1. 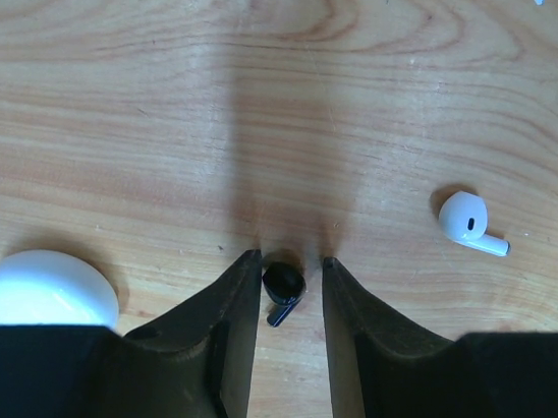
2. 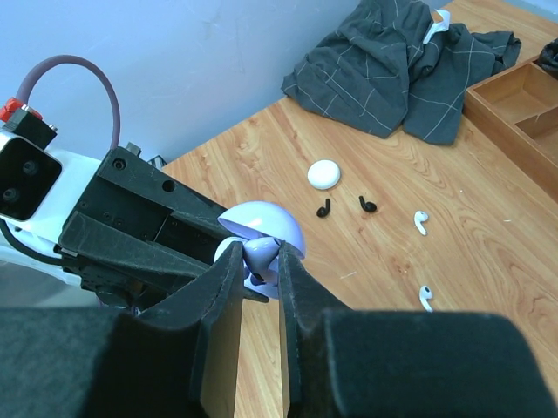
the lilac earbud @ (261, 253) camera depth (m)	0.138
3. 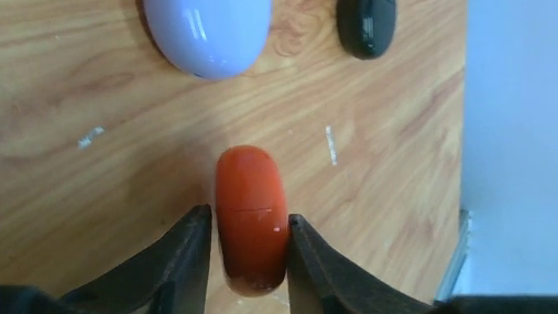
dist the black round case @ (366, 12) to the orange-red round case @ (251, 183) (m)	0.146
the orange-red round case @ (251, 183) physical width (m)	0.020
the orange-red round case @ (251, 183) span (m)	0.044
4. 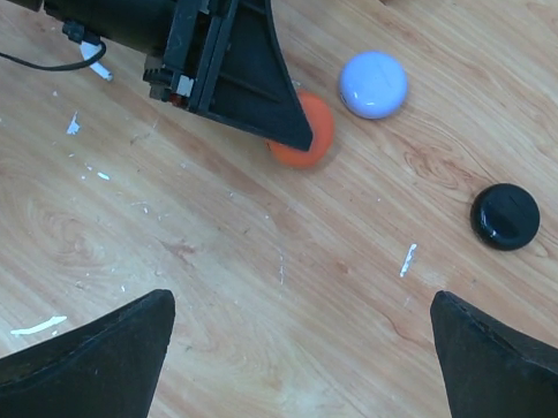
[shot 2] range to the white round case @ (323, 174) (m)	0.512
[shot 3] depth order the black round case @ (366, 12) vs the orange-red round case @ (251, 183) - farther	black round case
